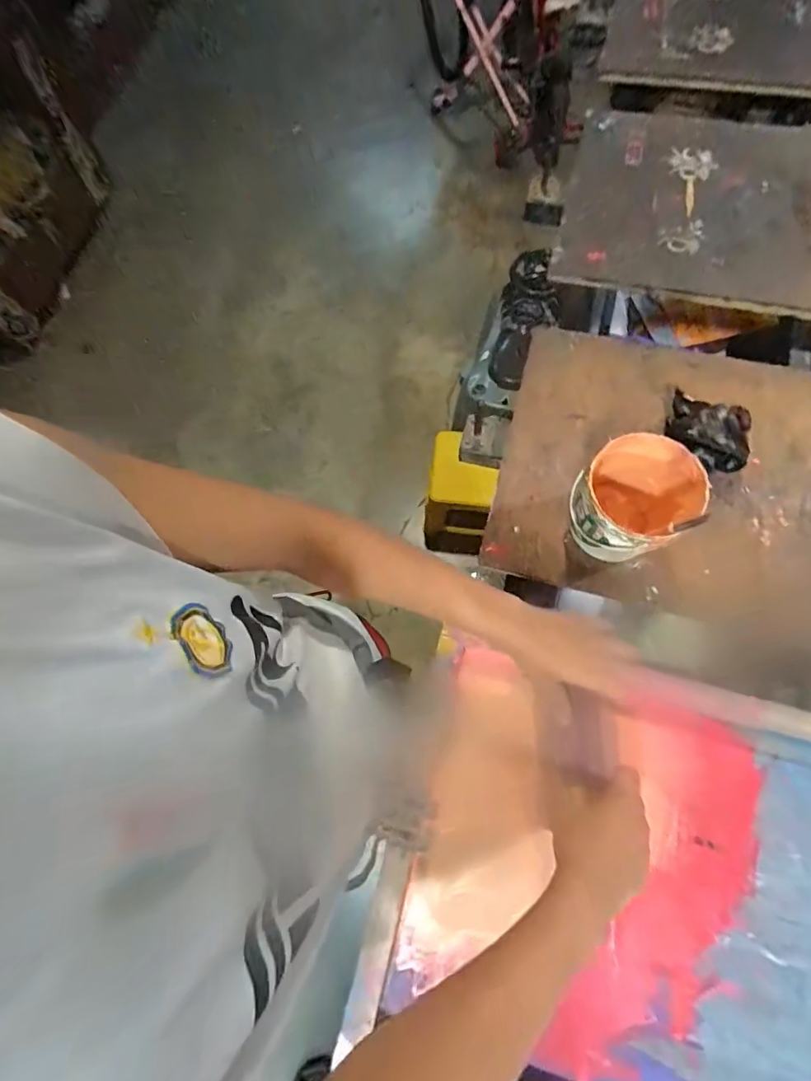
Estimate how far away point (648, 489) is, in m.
0.506
